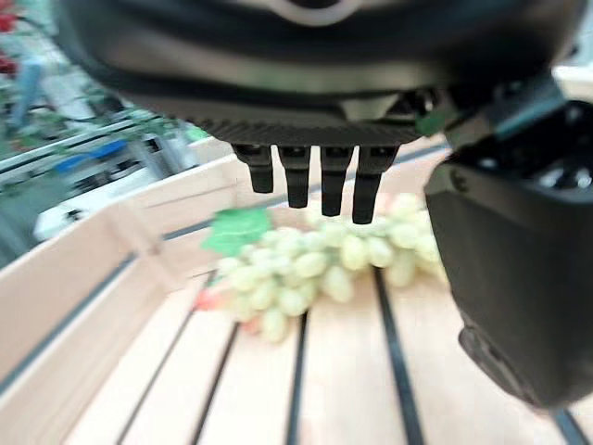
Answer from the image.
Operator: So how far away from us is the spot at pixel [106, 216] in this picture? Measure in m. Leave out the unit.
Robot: 0.332
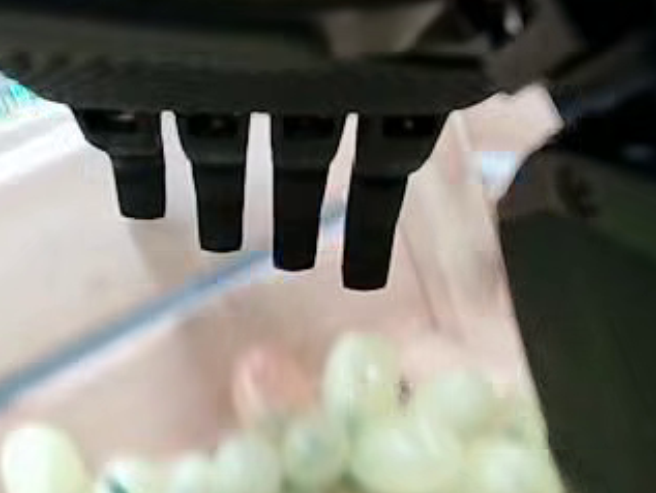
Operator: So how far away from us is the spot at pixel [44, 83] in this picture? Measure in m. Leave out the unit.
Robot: 0.066
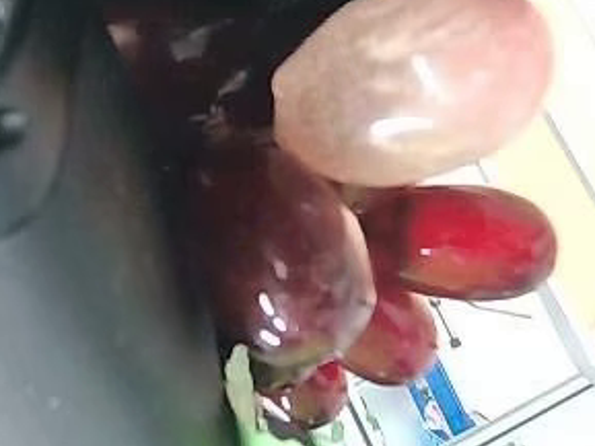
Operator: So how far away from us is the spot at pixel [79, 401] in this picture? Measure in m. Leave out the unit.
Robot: 0.064
